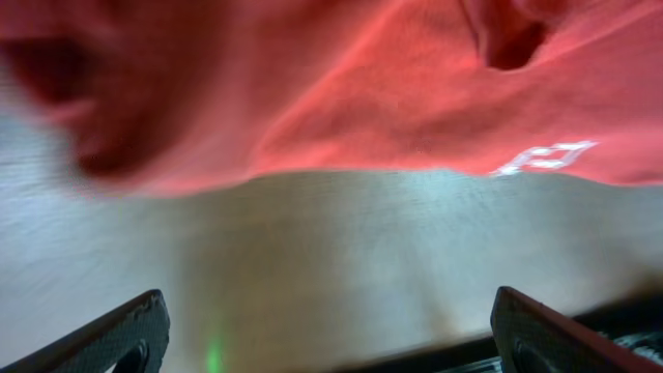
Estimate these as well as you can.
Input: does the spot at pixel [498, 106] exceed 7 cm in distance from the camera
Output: yes
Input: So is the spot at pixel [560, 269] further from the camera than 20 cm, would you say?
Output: yes
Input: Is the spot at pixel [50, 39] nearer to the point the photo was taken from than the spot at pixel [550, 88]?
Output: yes
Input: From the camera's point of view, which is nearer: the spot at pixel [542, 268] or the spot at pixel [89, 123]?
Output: the spot at pixel [89, 123]
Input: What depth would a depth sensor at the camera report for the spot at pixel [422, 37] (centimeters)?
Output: 11.0 cm
